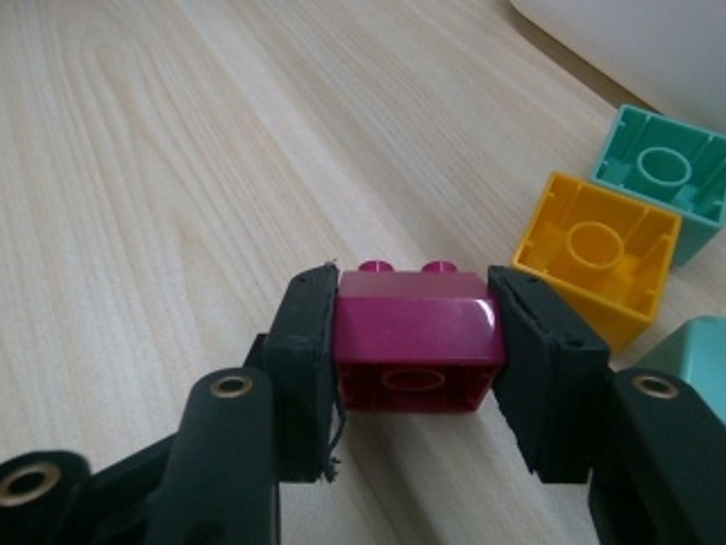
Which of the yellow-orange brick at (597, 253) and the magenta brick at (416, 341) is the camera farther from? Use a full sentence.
From the camera's viewpoint, the farther of the yellow-orange brick at (597, 253) and the magenta brick at (416, 341) is the yellow-orange brick.

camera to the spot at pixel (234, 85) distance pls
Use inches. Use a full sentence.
The spot at pixel (234, 85) has a depth from the camera of 7.1 inches.

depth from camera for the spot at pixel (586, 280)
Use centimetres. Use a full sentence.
The distance from the camera to the spot at pixel (586, 280) is 11.2 centimetres.

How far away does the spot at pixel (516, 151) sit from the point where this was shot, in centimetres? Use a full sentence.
The camera is separated from the spot at pixel (516, 151) by 15.7 centimetres.

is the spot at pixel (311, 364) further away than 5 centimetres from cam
Yes.

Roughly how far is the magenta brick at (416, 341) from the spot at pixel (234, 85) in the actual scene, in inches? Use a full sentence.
The distance separating the magenta brick at (416, 341) and the spot at pixel (234, 85) is roughly 5.4 inches.

